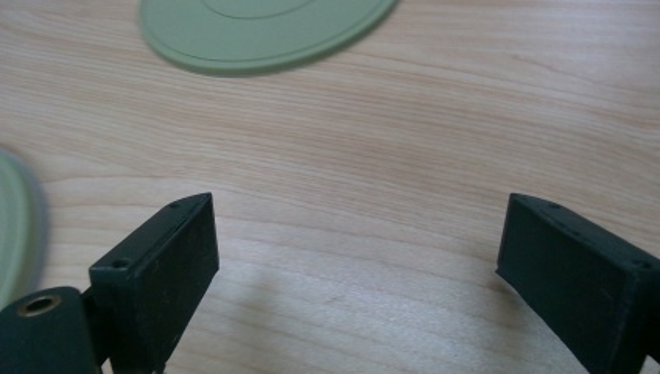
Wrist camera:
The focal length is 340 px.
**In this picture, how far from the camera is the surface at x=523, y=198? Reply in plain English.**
81 mm.

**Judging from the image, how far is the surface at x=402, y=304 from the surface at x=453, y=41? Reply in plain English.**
Looks like 126 mm.

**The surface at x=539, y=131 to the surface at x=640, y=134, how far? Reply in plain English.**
Somewhere around 34 mm.

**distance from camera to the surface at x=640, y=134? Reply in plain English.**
That's 124 mm.

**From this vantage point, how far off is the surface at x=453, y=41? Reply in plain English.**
Its depth is about 161 mm.

